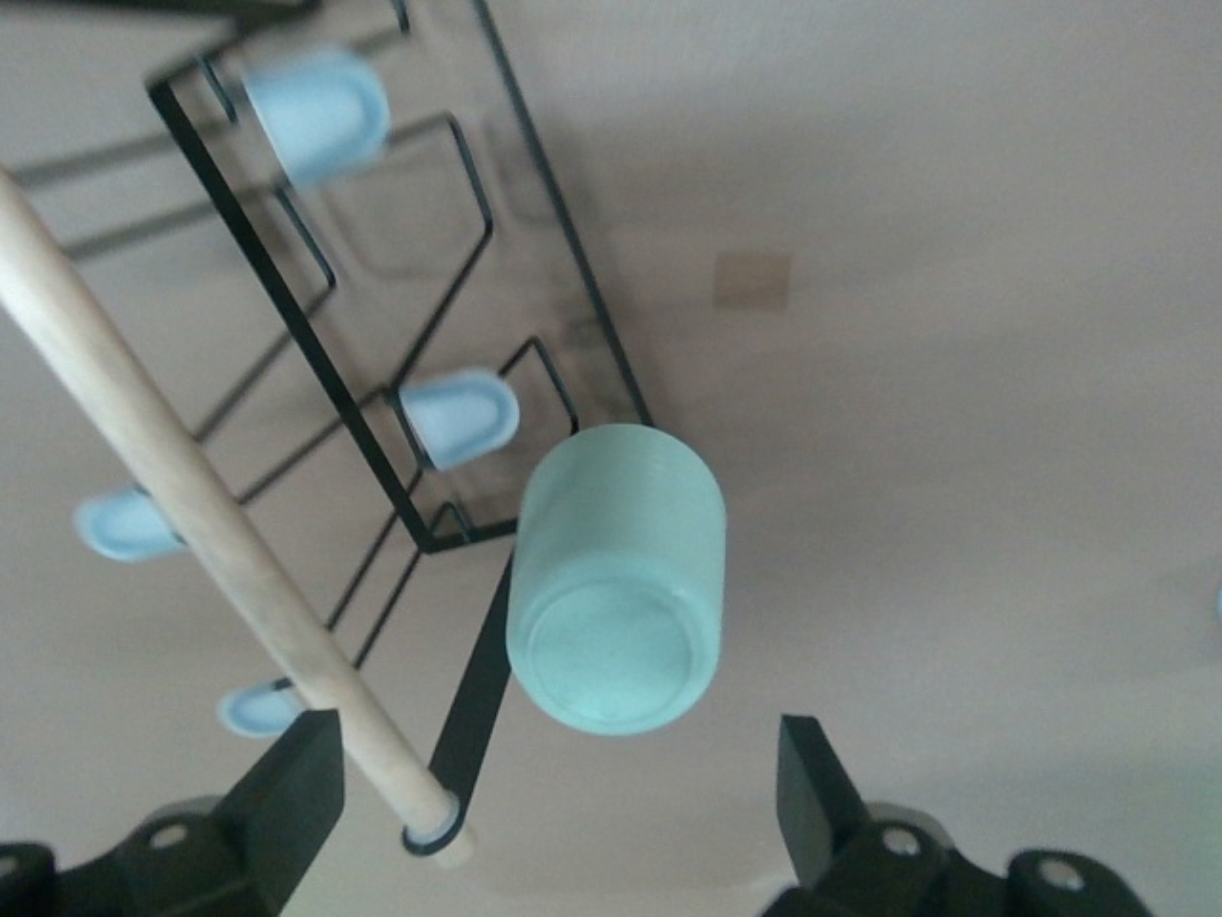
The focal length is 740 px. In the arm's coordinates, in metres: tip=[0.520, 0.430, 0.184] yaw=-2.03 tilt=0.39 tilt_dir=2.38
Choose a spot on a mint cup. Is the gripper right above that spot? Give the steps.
Mint cup: pixel (619, 579)
Going straight down, the gripper lands at: (589, 624)
Gap right in the picture ≈ 0.008 m
Gap up in the picture ≈ 0.013 m
Picture right, in the arm's axes = (cos(yaw), sin(yaw)) = (cos(-2.03), sin(-2.03)) = (-0.443, -0.896)
Picture up, in the arm's axes = (-sin(yaw), cos(yaw)) = (0.896, -0.443)
Move = gap right × picture right + gap up × picture up = 0.008 × (-0.443, -0.896) + 0.013 × (0.896, -0.443) = (0.008, -0.013) m
New position = tip + move = (0.520, 0.430) + (0.008, -0.013) = (0.528, 0.417) m
Distance to move = √(0.008² + (-0.013)²) = 0.015 m
Lined up (within 0.02 m)? 0.015 < 0.02, so yes
